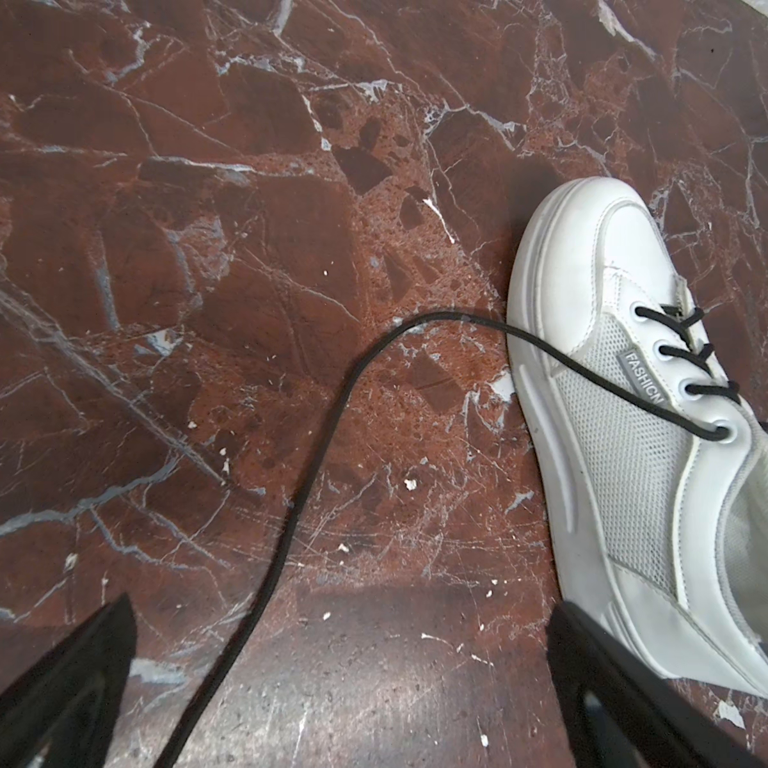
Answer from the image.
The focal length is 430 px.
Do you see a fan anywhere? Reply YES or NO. NO.
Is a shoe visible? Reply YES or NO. YES.
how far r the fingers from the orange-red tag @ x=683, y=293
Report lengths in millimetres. No orange-red tag visible.
